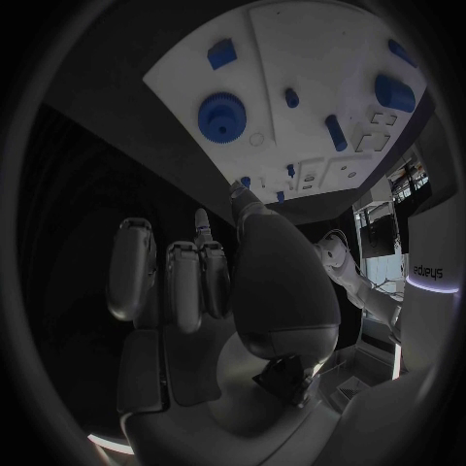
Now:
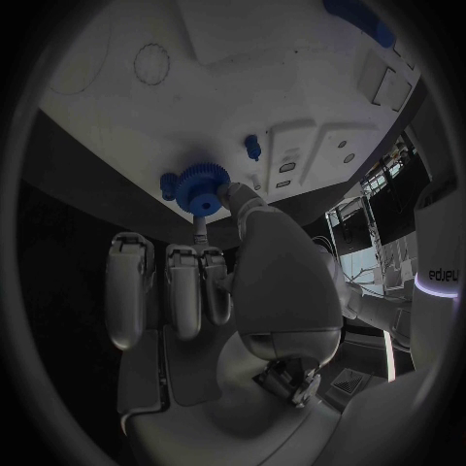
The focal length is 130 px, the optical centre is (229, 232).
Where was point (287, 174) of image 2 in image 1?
[309, 182]
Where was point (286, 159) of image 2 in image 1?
[308, 175]
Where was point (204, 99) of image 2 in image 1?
[272, 151]
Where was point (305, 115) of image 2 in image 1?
[318, 155]
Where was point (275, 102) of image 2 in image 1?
[303, 152]
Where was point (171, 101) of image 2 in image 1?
[259, 151]
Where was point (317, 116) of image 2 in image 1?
[326, 156]
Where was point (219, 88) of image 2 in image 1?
[279, 149]
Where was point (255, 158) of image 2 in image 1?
[291, 175]
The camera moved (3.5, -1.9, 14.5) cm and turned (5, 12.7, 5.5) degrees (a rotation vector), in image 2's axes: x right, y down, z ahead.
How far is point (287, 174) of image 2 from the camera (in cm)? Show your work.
Same point in image 1: (309, 182)
Lens distortion: too large to triangulate
Estimated depth ≈ 17.2 cm
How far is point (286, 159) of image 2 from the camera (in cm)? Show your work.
Same point in image 1: (308, 175)
Lens distortion: too large to triangulate
Estimated depth ≈ 14.4 cm
